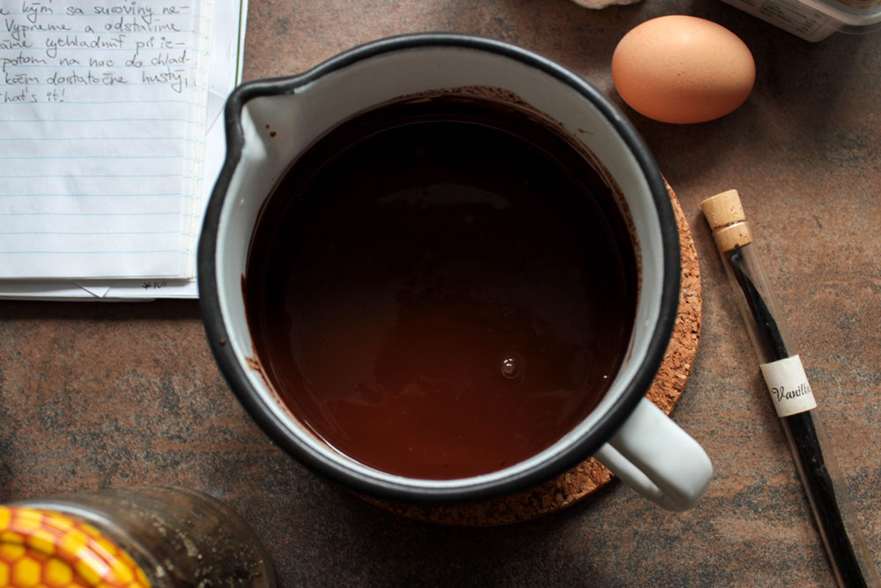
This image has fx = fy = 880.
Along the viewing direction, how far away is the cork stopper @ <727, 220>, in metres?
0.391
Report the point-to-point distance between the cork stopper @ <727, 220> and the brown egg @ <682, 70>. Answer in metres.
0.069
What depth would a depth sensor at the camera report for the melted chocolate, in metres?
0.341
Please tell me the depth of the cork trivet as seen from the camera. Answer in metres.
0.373
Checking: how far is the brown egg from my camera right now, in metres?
0.374
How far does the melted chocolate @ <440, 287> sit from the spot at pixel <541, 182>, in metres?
0.059
